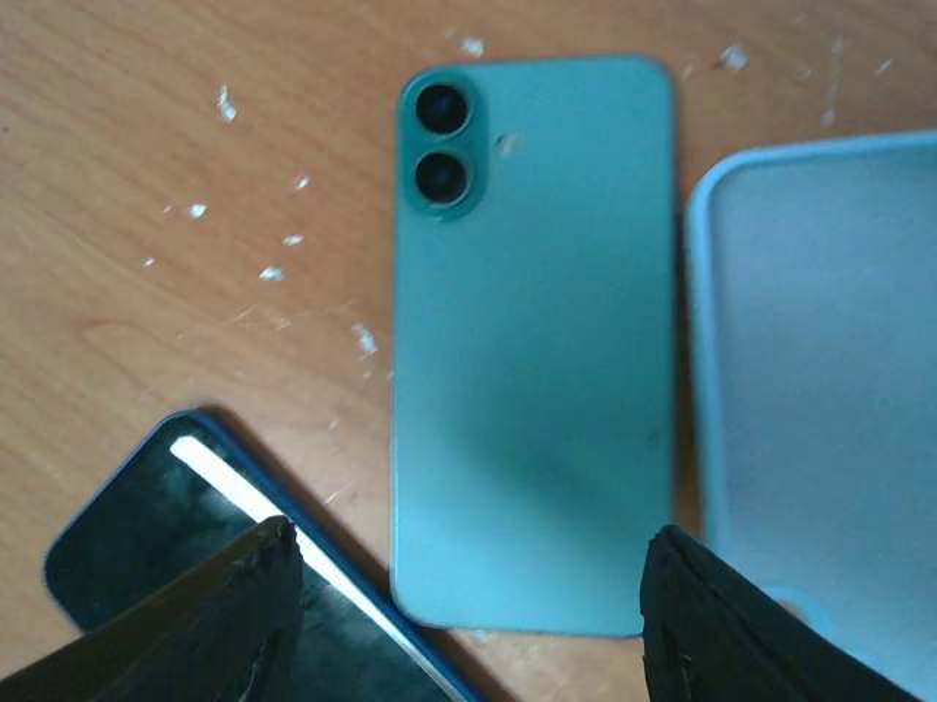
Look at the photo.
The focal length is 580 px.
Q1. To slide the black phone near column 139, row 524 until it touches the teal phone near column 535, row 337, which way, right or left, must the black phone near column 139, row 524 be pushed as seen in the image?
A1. right

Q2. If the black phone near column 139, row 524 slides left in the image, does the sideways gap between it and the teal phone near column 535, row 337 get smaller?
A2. no

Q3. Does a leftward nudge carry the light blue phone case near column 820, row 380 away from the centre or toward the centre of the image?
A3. toward the centre

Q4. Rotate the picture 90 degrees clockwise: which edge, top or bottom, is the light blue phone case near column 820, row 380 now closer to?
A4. bottom

